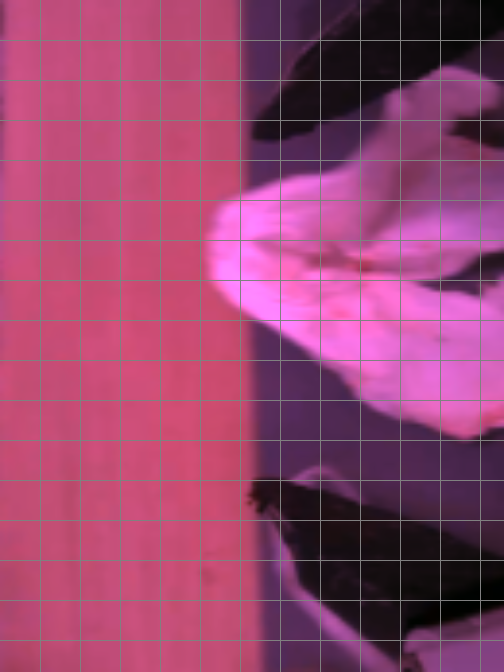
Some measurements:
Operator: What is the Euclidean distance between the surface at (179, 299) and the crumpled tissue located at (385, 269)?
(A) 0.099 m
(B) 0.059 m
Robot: A
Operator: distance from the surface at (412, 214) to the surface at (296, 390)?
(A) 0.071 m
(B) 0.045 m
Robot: A
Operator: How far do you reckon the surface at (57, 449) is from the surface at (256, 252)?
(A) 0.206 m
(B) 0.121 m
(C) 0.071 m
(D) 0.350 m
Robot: A
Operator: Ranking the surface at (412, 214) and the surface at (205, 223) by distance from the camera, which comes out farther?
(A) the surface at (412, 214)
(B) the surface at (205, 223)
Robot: B
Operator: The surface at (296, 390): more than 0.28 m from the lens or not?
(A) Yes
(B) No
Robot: B
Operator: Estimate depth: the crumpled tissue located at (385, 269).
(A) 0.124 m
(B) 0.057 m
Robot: A
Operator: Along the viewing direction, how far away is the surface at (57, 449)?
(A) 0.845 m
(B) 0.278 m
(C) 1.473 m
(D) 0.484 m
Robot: B
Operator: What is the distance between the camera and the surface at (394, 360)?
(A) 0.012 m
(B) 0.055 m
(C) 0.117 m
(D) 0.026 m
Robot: C
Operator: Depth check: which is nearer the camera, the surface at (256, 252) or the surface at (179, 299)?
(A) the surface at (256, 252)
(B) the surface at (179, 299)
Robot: A
